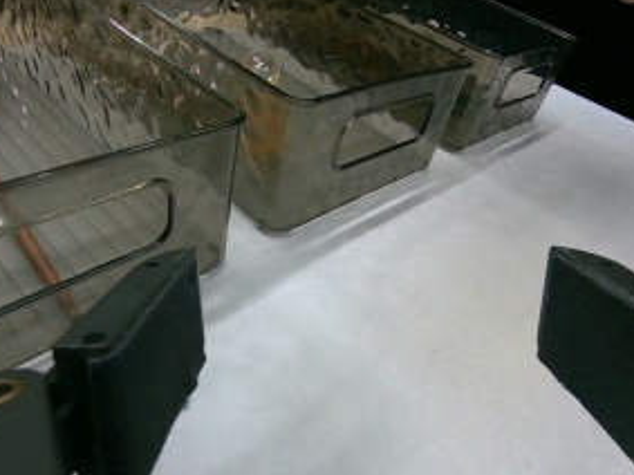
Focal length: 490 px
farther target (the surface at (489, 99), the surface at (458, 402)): The surface at (489, 99)
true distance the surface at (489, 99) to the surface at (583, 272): 29.6 centimeters
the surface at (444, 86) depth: 28.5 centimeters
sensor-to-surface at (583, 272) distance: 8.5 centimeters
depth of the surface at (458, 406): 19.6 centimeters
